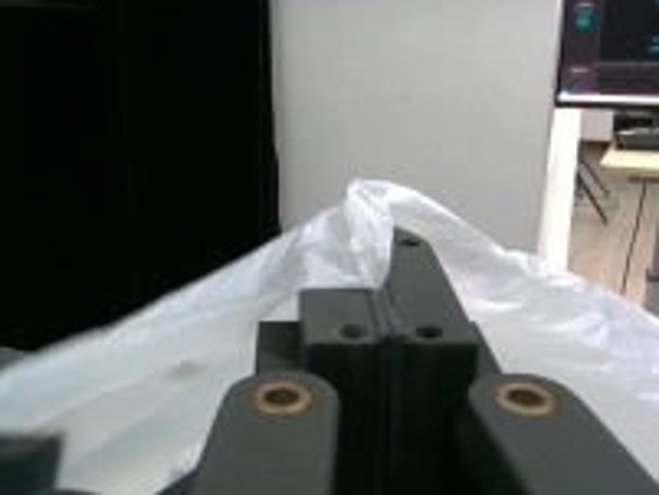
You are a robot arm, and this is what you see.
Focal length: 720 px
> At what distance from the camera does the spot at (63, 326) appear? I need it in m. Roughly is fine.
about 1.58 m
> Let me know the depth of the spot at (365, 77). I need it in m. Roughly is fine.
about 1.84 m
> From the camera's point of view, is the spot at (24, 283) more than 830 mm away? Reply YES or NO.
YES
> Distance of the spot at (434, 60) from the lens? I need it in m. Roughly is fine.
about 1.76 m
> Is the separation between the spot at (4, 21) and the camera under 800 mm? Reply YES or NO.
NO
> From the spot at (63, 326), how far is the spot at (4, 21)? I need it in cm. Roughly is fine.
about 66 cm
